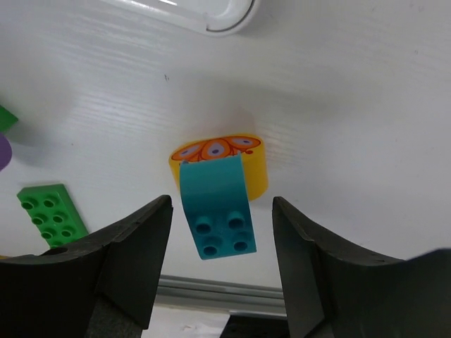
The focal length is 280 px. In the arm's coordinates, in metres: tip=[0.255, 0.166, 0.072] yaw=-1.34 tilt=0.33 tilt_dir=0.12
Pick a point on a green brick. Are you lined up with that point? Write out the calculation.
Green brick: pixel (49, 205)
Where the gripper would land: (220, 202)
Gap right in the image: about -0.132 m
Gap up in the image: about -0.041 m
Image right, in the arm's axes = (cos(yaw), sin(yaw)) = (cos(-1.34), sin(-1.34)) = (0.229, -0.973)
Image up, in the arm's axes = (-sin(yaw), cos(yaw)) = (0.973, 0.229)
Move = gap right * image right + gap up * image up = -0.132 * (0.229, -0.973) + (-0.041) * (0.973, 0.229) = (-0.070, 0.119) m
Target = tip + move = (0.255, 0.166) + (-0.070, 0.119) = (0.185, 0.285) m
Distance to move = sqrt((-0.070)^2 + 0.119^2) = 0.138 m
Lined up (within 0.02 m)? 0.138 >= 0.02, so no
